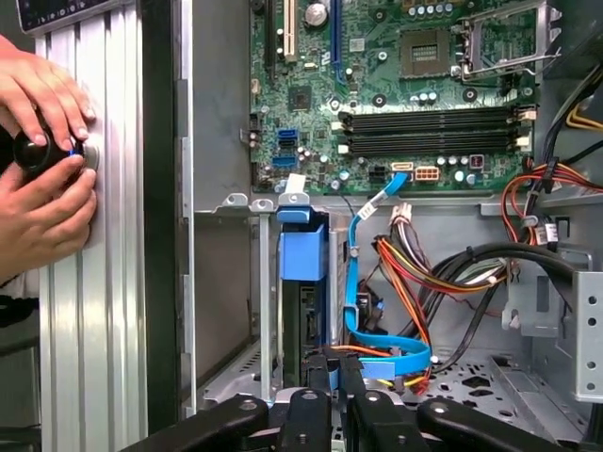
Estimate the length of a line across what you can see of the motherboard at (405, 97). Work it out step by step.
Actual span ≈ 24.7 cm
Edges: (252, 97), (536, 97)
Span in pixels = 536 − 252 = 284 px
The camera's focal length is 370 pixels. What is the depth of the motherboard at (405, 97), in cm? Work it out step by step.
Depth = focal length × actual span ÷ span in pixels = 370 × 24.7 ÷ 284 = 32.2 cm
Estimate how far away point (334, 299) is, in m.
0.213
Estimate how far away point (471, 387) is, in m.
0.280
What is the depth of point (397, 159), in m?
0.329
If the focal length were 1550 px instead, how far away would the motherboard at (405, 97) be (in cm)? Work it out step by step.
Depth = focal length × actual span ÷ span in pixels = 1550 × 24.7 ÷ 284 = 134.8 cm
